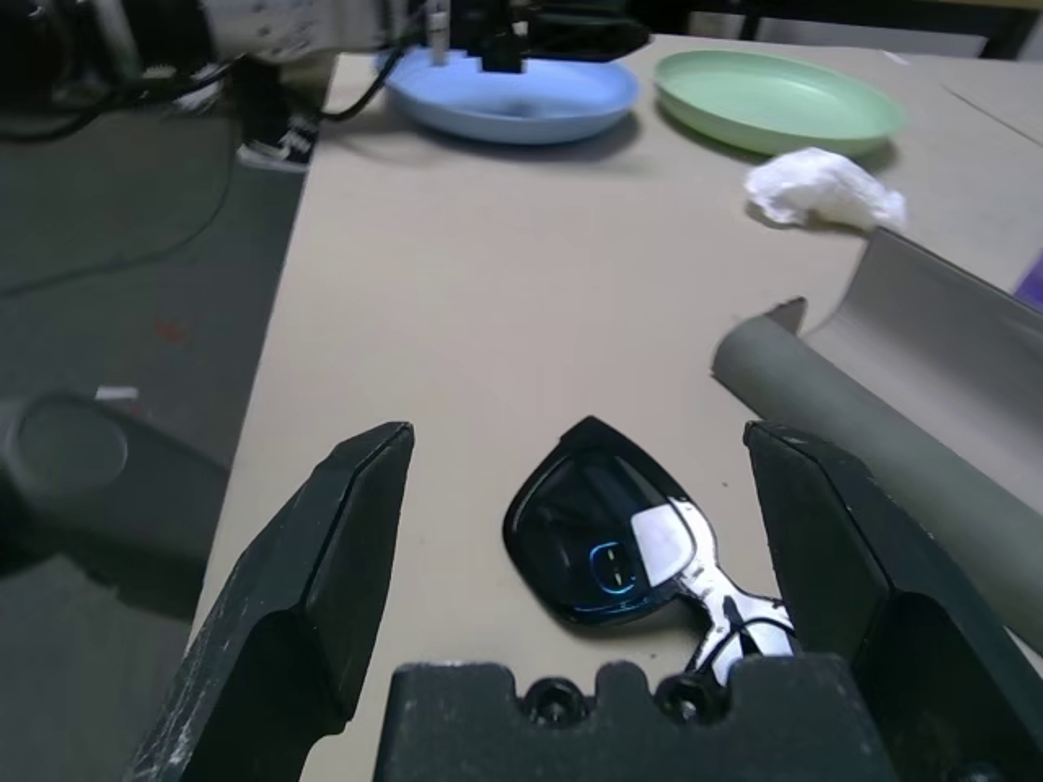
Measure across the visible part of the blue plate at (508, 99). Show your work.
Actual size ~ 16.1 cm
Endpoints: (388, 90), (630, 109)
Size in pixels = sqrt((630 - 388)**2 + (109 - 90)**2) = 243 px
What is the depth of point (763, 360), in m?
0.26
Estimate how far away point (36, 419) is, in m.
0.35
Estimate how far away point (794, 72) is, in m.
0.57
